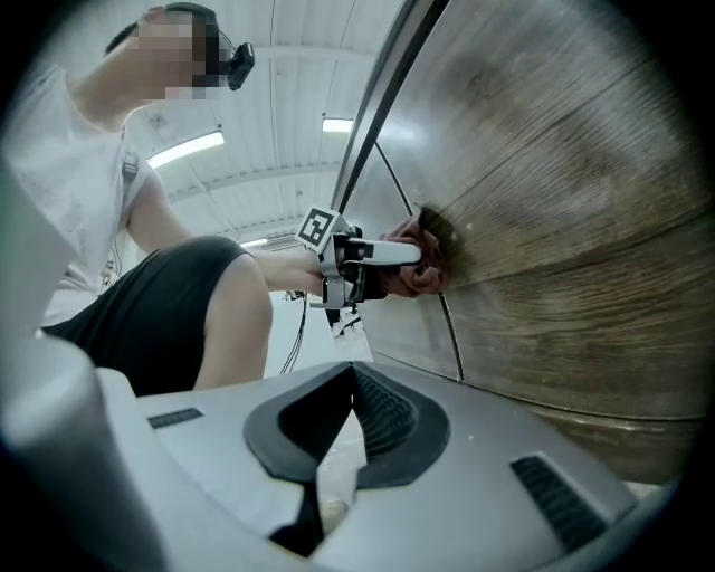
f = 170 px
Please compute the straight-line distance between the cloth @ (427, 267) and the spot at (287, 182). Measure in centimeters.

343.7 cm

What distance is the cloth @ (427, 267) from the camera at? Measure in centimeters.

20.9 cm

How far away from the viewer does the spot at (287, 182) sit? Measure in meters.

2.757 m

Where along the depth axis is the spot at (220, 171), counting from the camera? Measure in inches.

76.3 in

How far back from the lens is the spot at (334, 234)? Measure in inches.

9.0 in

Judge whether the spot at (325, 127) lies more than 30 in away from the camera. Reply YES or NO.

YES

